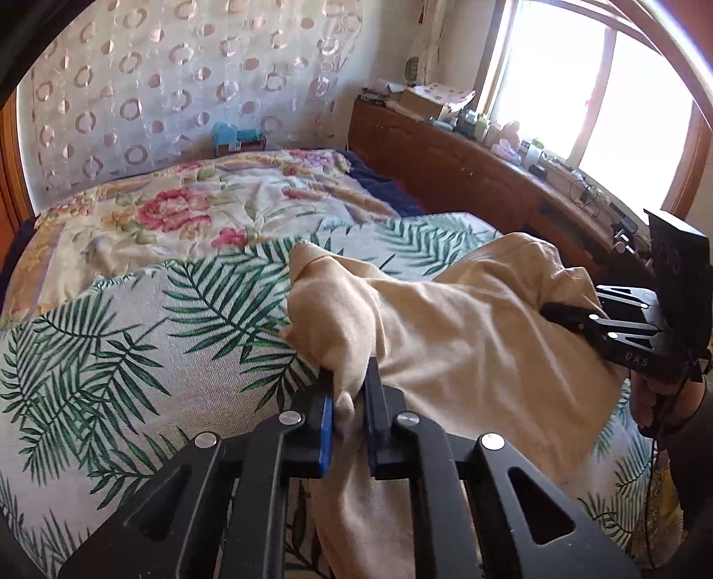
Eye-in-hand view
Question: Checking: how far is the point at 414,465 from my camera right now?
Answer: 6.1 centimetres

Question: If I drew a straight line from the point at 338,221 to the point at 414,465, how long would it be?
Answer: 76.2 centimetres

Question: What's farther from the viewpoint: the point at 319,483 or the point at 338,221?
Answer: the point at 338,221

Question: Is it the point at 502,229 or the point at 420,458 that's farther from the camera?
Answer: the point at 502,229

